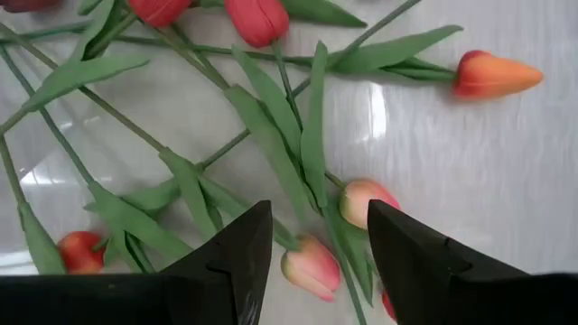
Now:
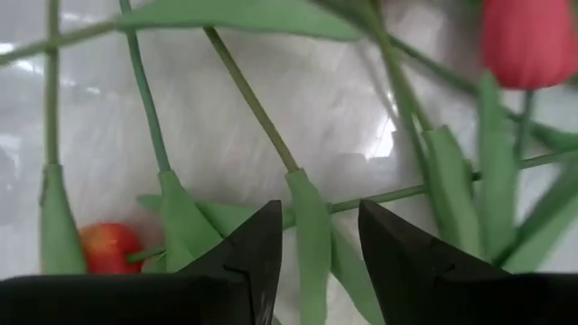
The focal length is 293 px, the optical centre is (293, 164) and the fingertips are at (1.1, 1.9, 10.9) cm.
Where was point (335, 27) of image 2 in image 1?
[137, 58]
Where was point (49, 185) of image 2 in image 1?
[24, 216]
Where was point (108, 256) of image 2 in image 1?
[78, 251]
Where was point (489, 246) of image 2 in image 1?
[288, 146]
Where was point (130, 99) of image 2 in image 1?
[58, 150]
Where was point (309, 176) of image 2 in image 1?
[173, 150]
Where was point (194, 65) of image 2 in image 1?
[88, 114]
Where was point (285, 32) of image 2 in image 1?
[119, 73]
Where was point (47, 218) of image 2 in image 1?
[30, 237]
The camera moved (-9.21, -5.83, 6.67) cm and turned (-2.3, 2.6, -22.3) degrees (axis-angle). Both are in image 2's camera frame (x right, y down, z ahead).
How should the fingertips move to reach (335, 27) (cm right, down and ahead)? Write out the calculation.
In image 1: (137, 58)
Lens distortion: small
With the camera's turn undone = (137, 58) rotated by (2.3, -2.6, 22.3) degrees = (174, -14)
Parallax in x = 174 − 335 = -161 px
Pixels from centre = 174 − 293 = -119 px
Depth = (focal length × move right − pixels from centre × move ahead) / parallax = (293 × (-9.21) − (-119) × 6.67) / (-161) = (-2698.53 − (-793.73)) / (-161) = -1904.8 / (-161) = 11.8 cm
Right of the camera = (x − centre x) × depth / focal length = (335 − 293) × 11.8 / 293 = 1.7 cm
Down from the camera = (y − centre y) × depth / focal length = (27 − 164) × 11.8 / 293 = -5.5 cm
From the fingertips = (right, down, depth) − fingertips = (1.7, -5.5, 11.8) − (1.1, 1.9, 10.9) = (0.6, -7.4, 0.9) cm
If I closed now, would that point be between the fingertips? no
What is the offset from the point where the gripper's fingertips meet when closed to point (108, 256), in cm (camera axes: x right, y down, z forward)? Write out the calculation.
In image 1: (78, 251)
Lens distortion: small
With the camera's turn undone = (78, 251) rotated by (2.3, -2.6, 22.3) degrees = (43, 149)
Parallax in y = 149 − 256 = -107 px
Pixels from centre = 149 − 164 = -15 px
Depth = (focal length × move down − pixels from centre × move ahead) / parallax = (293 × (-5.83) − (-15) × 6.67) / (-107) = (-1708.19 − (-100.05)) / (-107) = -1608.14 / (-107) = 15.0 cm
Right of the camera ≈ -9.6 cm
Down from the camera ≈ 4.8 cm
From the fingertips = (right, down, depth) − fingertips = (-9.6, 4.8, 15.0) − (1.1, 1.9, 10.9) = (-10.7, 2.9, 4.1) cm
If I closed now, would that point be between the fingertips? no
